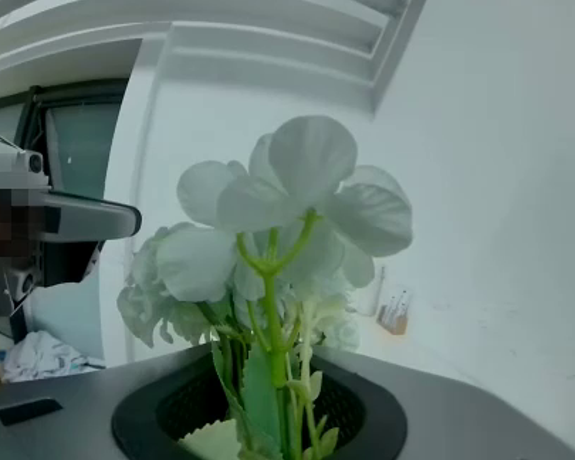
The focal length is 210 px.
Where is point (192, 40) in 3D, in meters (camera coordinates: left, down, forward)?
(0.373, -0.799, 0.669)

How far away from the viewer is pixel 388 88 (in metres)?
0.754

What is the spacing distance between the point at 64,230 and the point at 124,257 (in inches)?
26.75

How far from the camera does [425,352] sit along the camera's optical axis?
0.493 metres

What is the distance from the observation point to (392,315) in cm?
62.7

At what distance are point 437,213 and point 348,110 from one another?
1.894ft

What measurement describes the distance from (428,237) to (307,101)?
0.666 m

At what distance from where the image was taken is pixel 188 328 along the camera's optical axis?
9.8cm

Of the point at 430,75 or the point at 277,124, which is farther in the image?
the point at 277,124

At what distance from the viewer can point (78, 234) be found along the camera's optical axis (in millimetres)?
111

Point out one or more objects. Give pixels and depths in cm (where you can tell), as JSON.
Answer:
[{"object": "blooms", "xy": [288, 212], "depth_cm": 9.1}, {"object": "green stems", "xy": [278, 338]}]

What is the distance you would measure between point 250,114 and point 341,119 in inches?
14.78

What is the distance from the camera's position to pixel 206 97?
70.3 cm

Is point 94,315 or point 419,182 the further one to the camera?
point 94,315

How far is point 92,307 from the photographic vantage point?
876 millimetres

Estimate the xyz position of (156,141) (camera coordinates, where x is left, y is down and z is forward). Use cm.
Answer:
(47.2, -33.1, 66.8)

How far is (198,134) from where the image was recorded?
2.310 feet
